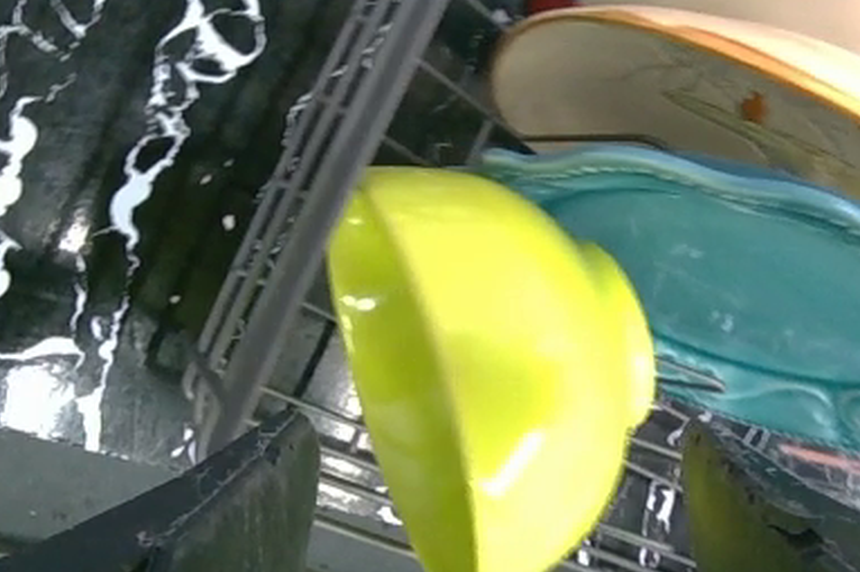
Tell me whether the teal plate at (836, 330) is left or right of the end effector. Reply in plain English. It's right for the teal plate.
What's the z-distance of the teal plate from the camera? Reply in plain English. Roughly 10.9 inches.
